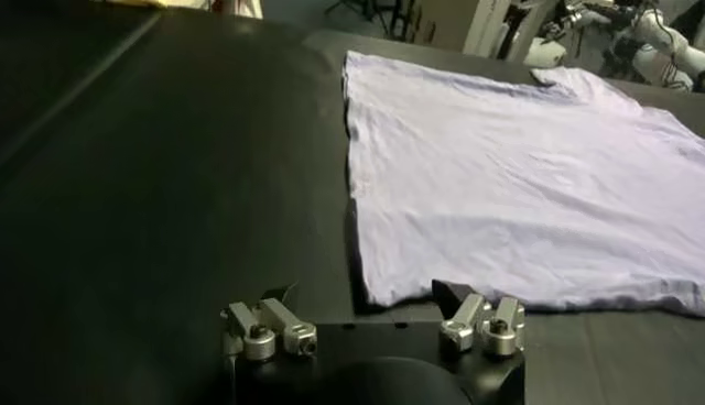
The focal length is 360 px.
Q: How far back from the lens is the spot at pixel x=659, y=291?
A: 287 mm.
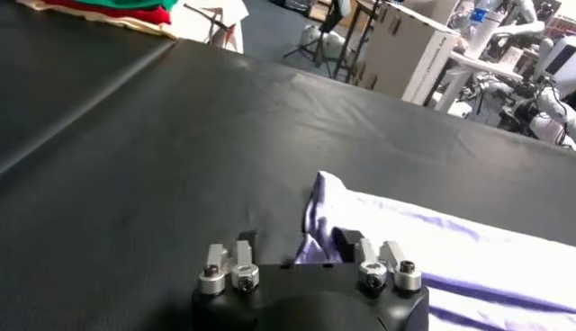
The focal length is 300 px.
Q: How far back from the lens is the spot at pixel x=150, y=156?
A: 271 mm.
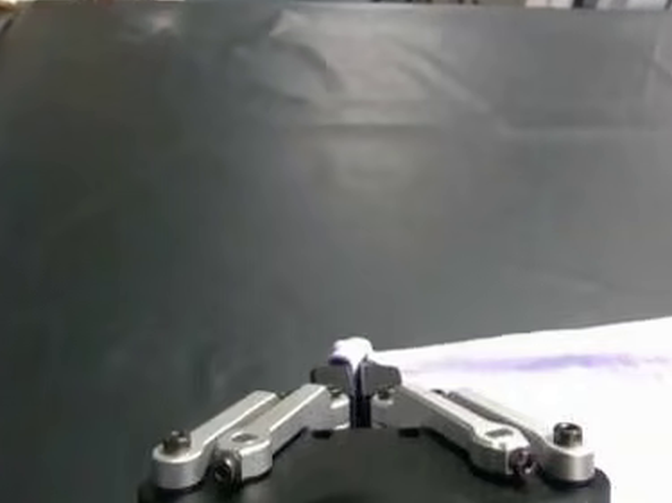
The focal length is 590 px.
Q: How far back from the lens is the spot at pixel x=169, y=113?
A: 368 mm.
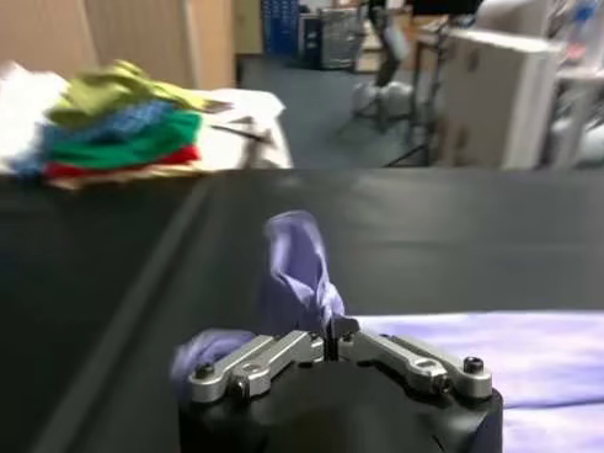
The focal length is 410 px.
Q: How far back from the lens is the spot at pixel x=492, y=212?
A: 496 mm.
